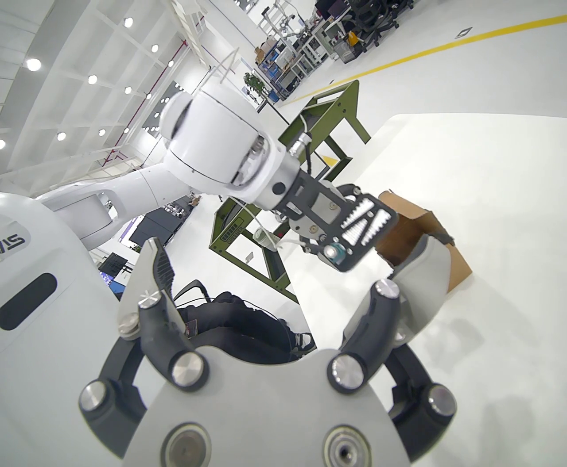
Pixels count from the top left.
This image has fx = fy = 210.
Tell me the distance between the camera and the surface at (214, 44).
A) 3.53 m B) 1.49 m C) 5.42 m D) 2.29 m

C

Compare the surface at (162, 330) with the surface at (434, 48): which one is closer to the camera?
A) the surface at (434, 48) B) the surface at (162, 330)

B

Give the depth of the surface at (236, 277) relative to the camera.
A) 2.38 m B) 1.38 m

A

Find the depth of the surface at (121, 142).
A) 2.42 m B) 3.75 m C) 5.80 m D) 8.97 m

C

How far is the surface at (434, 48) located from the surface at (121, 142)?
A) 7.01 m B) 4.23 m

A

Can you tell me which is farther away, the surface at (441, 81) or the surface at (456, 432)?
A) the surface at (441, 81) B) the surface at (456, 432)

A

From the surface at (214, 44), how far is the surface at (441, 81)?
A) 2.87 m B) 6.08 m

B

